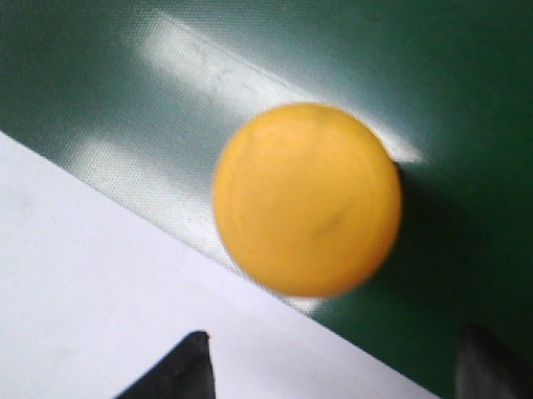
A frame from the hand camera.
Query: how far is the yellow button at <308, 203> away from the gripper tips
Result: ~0.043 metres.
